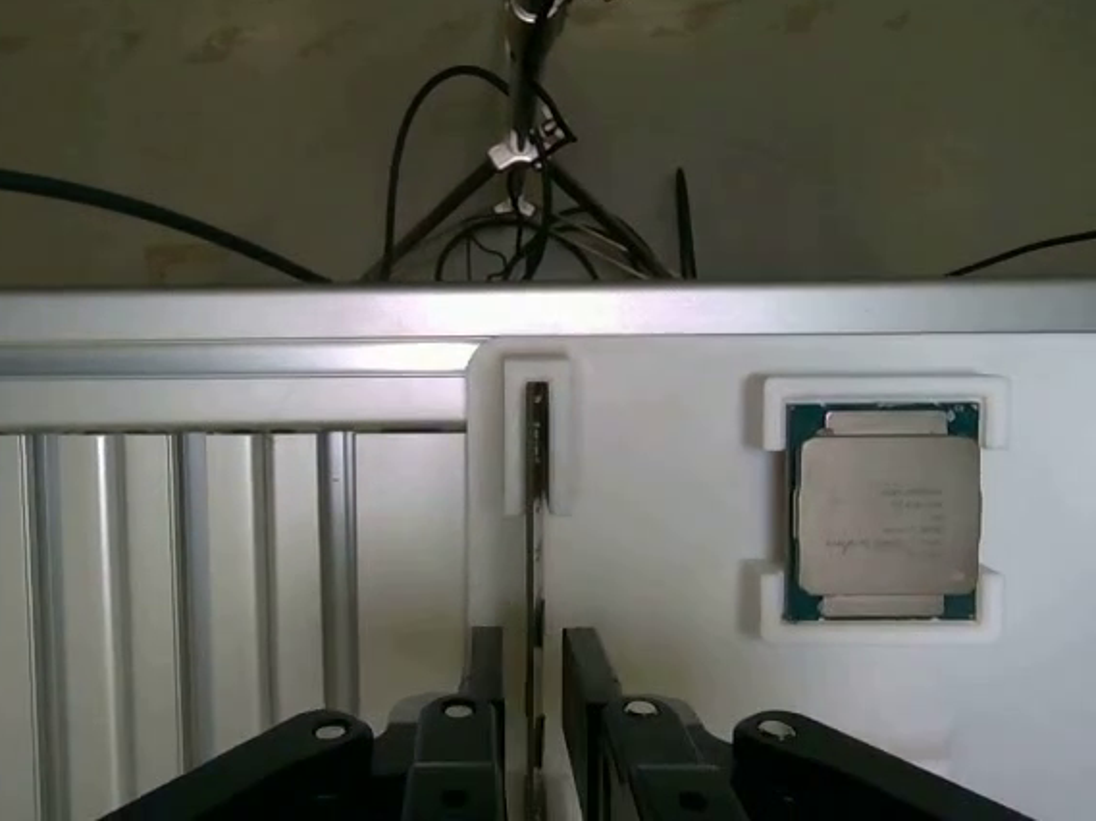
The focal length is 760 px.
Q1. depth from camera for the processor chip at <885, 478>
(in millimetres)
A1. Estimated at 176 mm.

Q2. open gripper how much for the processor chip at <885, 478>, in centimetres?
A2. Somewhere near 4.3 cm.

